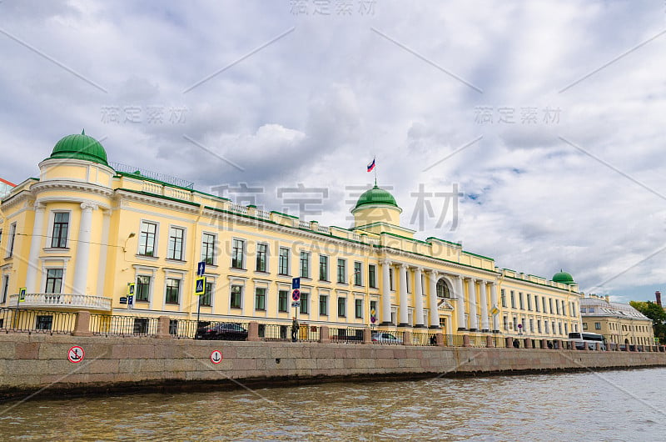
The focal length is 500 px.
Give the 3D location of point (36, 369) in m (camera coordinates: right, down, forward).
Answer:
(-10.00, 5.01, 16.80)

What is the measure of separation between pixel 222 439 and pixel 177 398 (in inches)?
273

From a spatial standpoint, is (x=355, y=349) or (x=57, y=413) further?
(x=355, y=349)

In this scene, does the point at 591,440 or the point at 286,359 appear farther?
the point at 286,359

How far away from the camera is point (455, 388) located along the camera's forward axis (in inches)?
977

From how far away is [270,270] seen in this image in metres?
37.5

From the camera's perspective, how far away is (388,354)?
28844 mm

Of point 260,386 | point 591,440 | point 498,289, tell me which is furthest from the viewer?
point 498,289

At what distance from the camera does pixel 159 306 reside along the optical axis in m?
30.4

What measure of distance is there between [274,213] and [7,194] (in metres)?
18.5

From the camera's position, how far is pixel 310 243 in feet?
136

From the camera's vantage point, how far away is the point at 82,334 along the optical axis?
1866 centimetres

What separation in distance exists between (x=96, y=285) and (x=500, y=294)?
162 feet

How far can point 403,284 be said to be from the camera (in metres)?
47.2

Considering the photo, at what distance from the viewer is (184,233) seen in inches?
1303

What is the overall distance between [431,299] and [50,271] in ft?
114

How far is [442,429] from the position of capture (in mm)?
13750

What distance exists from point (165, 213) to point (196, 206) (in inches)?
85.9

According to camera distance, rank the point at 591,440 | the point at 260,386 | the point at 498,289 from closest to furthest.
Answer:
the point at 591,440, the point at 260,386, the point at 498,289

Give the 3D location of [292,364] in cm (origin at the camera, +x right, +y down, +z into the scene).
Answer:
(-195, 694, 2408)

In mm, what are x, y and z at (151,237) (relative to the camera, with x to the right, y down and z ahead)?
(-11511, 1027, 31531)

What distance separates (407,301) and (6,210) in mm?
33643

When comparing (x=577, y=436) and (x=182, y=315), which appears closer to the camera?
(x=577, y=436)
